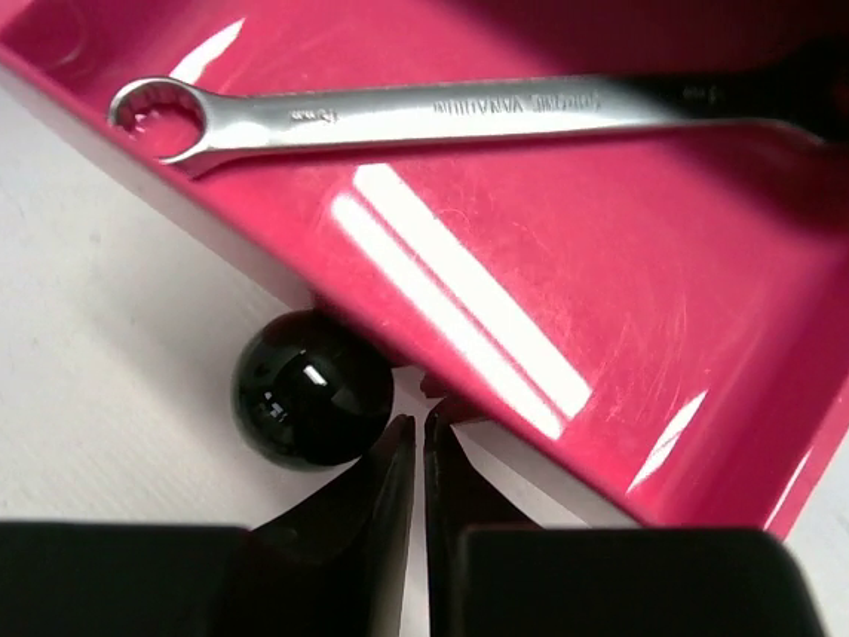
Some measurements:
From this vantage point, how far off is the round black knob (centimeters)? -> Around 11.0 centimetres.
